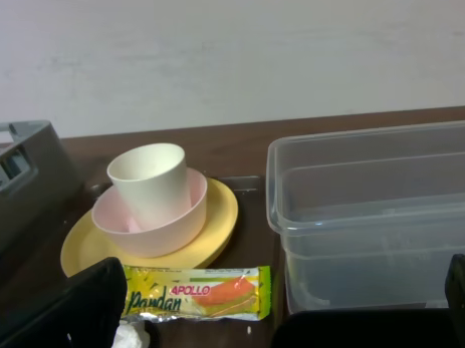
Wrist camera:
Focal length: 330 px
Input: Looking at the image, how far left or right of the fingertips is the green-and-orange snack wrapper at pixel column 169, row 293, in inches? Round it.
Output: About 4 in to the left.
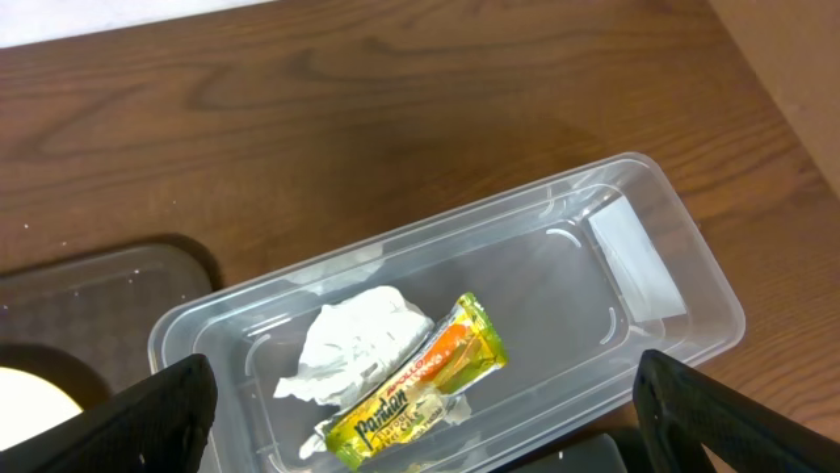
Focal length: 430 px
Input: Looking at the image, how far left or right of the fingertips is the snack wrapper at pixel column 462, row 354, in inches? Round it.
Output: About 1 in to the right.
